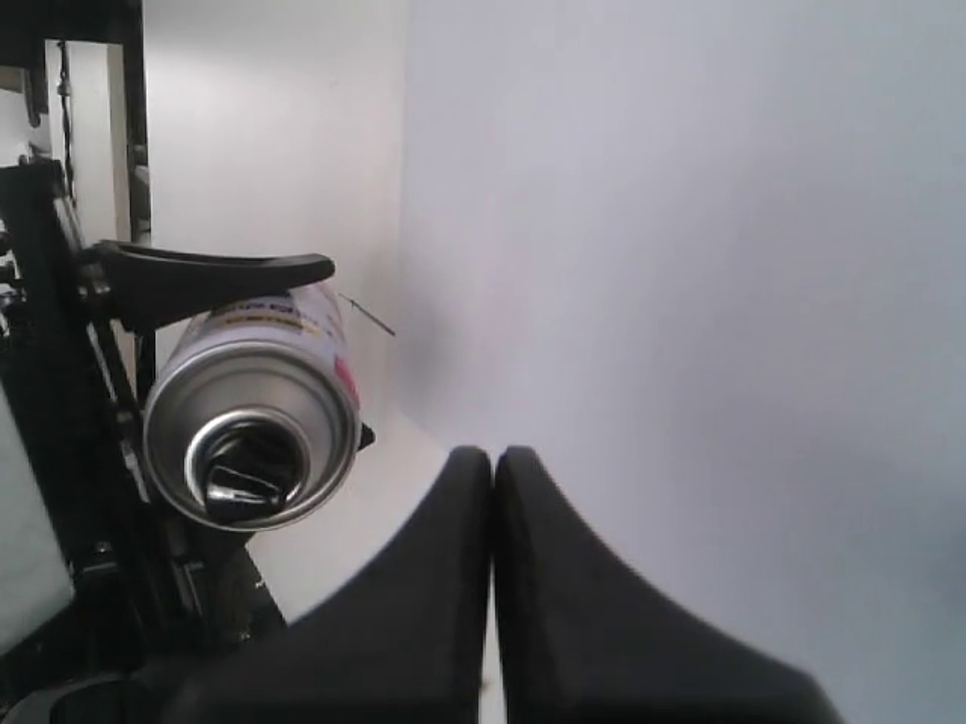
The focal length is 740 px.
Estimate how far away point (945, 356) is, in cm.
16.1
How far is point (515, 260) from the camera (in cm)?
28.5
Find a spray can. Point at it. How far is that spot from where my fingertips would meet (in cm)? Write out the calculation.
Where the fingertips would meet: at (491, 539), depth ~ 12.0 cm
Spray can: at (252, 426), depth ~ 20.1 cm
Forward = object depth - fingertip depth = 20.1 - 12.0 = 8.1 cm
Right of the fingertips ~ -6.3 cm
Down from the fingertips ~ -0.8 cm
Distance = sqrt(forward**2 + right**2 + down**2) = sqrt(8.1**2 + (-6.3)**2 + (-0.8)**2) = 10.3 cm
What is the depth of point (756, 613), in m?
0.21
